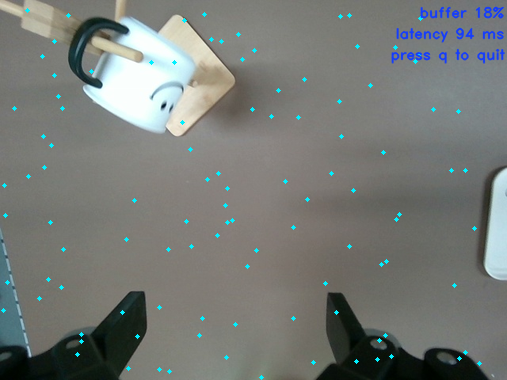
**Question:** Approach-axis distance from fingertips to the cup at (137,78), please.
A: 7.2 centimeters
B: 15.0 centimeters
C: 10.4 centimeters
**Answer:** B: 15.0 centimeters

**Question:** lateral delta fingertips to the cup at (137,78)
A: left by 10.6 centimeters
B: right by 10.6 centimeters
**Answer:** A: left by 10.6 centimeters

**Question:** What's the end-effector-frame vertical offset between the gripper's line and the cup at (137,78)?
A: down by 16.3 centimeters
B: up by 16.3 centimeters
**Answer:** B: up by 16.3 centimeters

